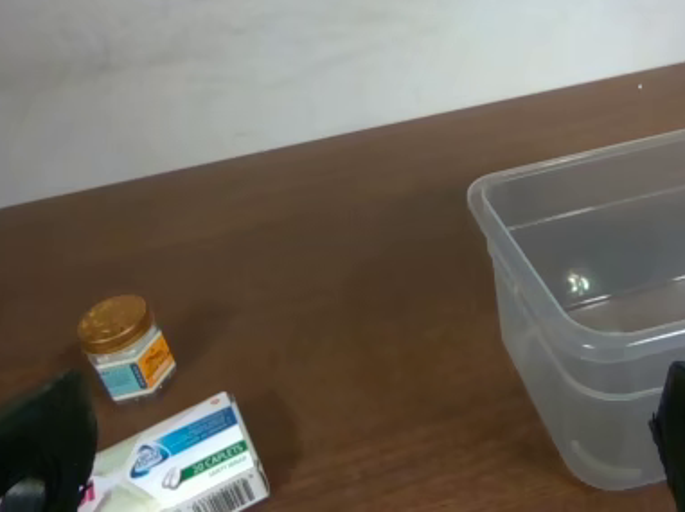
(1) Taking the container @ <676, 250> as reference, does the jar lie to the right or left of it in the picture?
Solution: left
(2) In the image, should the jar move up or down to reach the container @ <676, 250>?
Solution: up
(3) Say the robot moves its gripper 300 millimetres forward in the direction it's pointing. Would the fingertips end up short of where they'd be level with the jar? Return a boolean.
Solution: false
